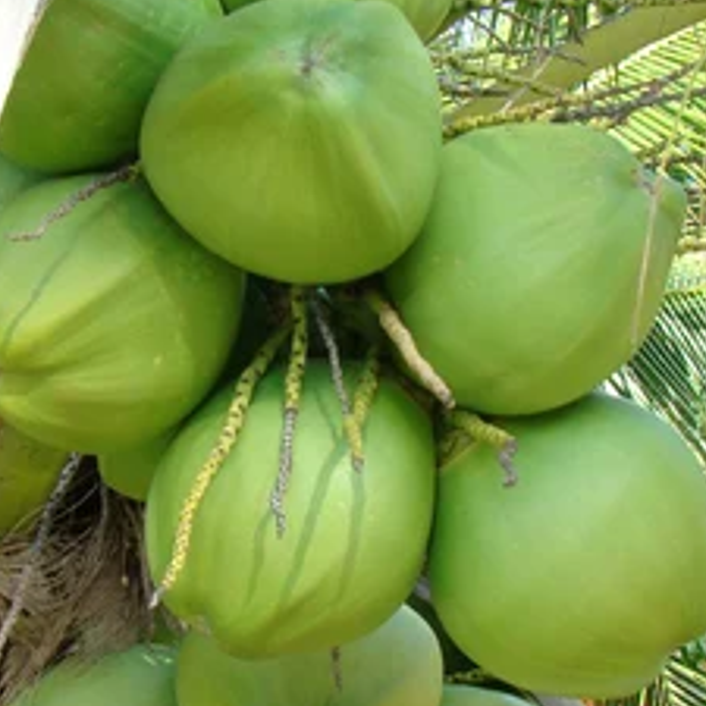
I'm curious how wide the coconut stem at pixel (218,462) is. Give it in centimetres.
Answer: 1.3 centimetres
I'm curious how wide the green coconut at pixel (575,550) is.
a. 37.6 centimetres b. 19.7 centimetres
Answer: b
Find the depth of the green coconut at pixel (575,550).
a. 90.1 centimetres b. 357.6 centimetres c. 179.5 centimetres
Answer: c
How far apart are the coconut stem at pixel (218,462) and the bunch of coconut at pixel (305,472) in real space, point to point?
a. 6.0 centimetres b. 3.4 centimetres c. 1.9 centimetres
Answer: a
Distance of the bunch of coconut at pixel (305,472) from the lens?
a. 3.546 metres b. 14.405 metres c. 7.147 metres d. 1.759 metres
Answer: d
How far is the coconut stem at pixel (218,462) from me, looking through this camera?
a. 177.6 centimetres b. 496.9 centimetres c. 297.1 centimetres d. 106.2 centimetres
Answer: a
